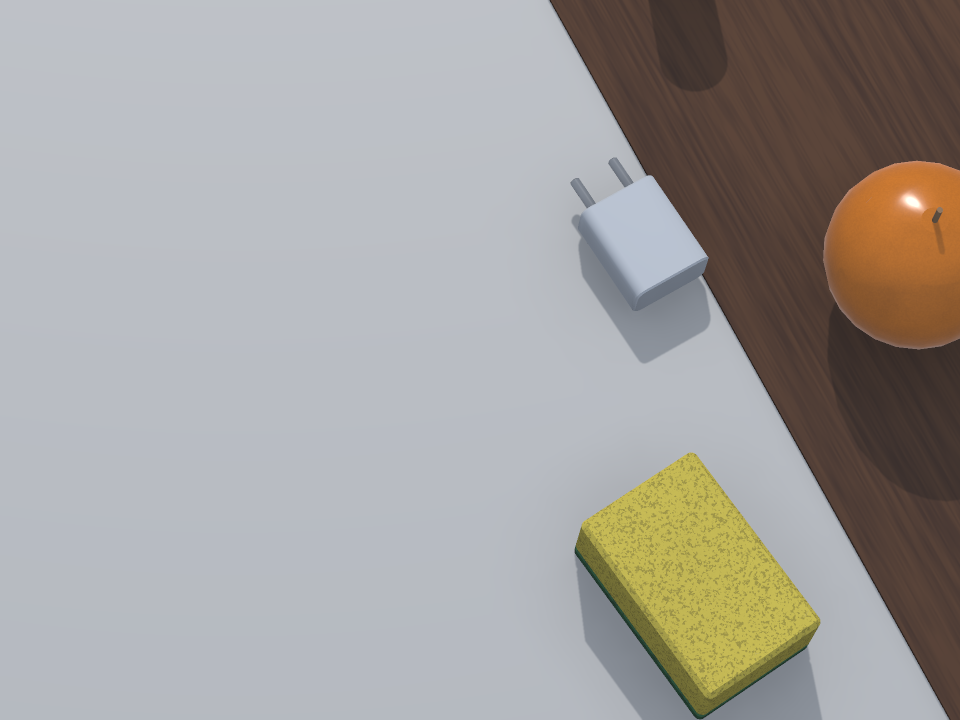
Please tell me the depth of the sponge at pixel x=696, y=585 as seen from the camera. I need it in meters. A rough figure will do. Return JSON.

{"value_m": 1.2}

Is the spot at pixel x=731, y=175 less than 3 m away from where the picture was taken? Return JSON.

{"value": true}

Does the plug at pixel x=640, y=239 lie beyond 3 m of the camera? Return JSON.

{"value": false}

Tell me how far into the scene the spot at pixel x=399, y=325 sits, measured from the camera. I need it in meters. A rough figure will do. Return JSON.

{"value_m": 1.3}

